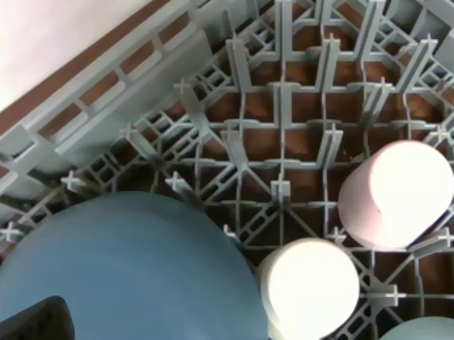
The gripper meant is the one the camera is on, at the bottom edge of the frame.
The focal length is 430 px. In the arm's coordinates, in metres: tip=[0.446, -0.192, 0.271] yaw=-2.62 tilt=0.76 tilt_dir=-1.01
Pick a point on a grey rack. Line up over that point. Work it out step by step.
Grey rack: pixel (121, 88)
Where the gripper would land: (285, 325)
Offset right in the image ≈ -0.137 m
Offset up in the image ≈ 0.186 m
Image right, in the arm's axes = (cos(yaw), sin(yaw)) = (cos(-2.62), sin(-2.62)) = (-0.867, -0.498)
Image up, in the arm's axes = (-sin(yaw), cos(yaw)) = (0.498, -0.867)
Move = offset right * image right + offset up * image up = -0.137 * (-0.867, -0.498) + 0.186 * (0.498, -0.867) = (0.211, -0.093) m
Goal = tip + move = (0.446, -0.192) + (0.211, -0.093) = (0.657, -0.285) m
Distance to move = sqrt(0.211^2 + (-0.093)^2) = 0.231 m
Lined up before the move (within 0.02 m)? 0.231 >= 0.02, so no
